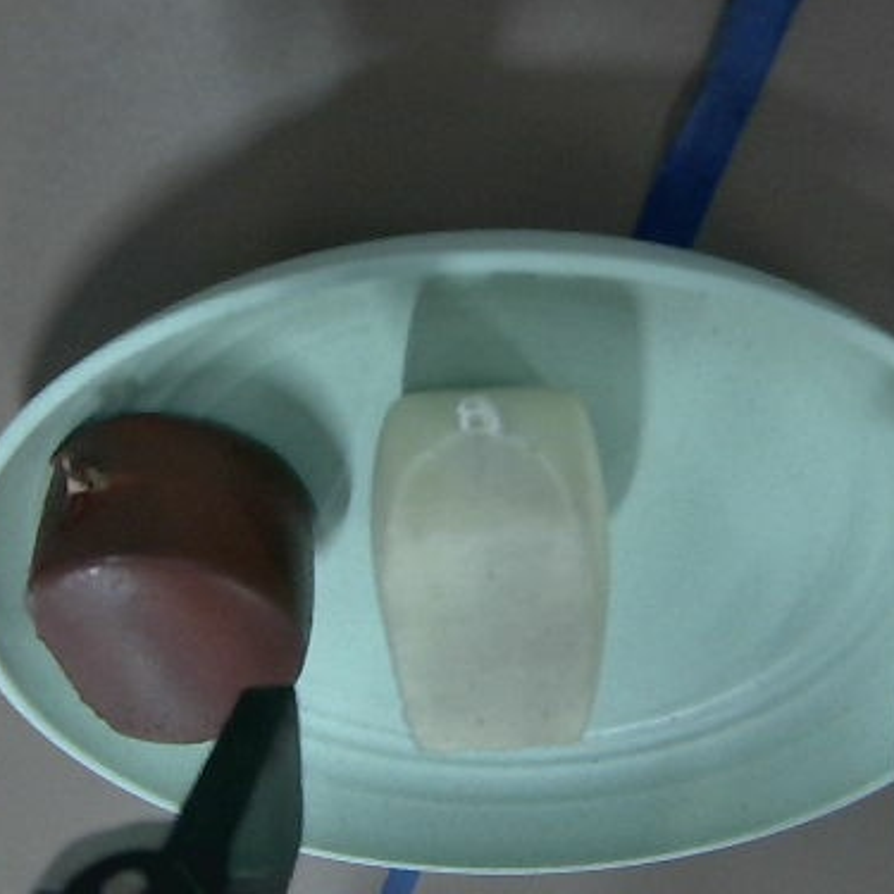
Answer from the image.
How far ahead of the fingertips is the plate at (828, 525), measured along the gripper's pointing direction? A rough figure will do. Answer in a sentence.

It's 6 cm.

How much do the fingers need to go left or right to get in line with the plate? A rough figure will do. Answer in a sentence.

I'd say 5 cm right.

